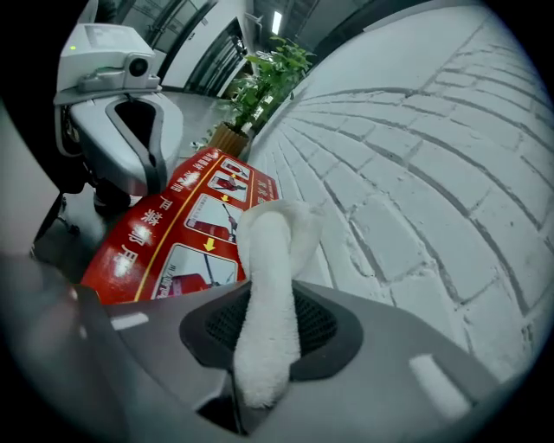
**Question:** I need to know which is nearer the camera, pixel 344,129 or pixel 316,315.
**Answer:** Pixel 316,315.

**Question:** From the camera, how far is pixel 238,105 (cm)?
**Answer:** About 105.5 cm.

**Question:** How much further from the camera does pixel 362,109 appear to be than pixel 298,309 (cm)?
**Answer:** About 22.5 cm.

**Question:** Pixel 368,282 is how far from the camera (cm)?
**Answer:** About 15.9 cm.

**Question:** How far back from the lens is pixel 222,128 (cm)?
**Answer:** About 119.1 cm.

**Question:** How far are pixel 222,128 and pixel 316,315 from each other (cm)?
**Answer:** About 161.8 cm.

